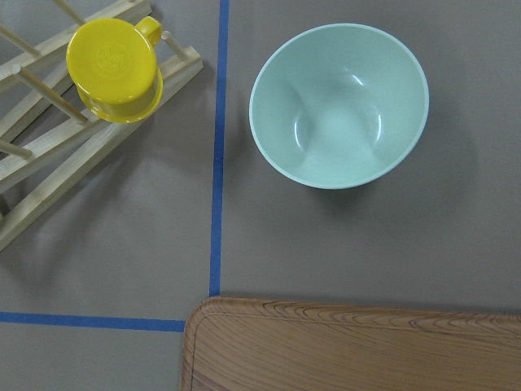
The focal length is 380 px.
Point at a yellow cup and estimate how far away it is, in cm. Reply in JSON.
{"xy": [112, 67], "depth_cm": 29.5}
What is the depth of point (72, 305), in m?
0.375
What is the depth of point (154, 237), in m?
0.368
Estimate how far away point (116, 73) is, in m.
0.296
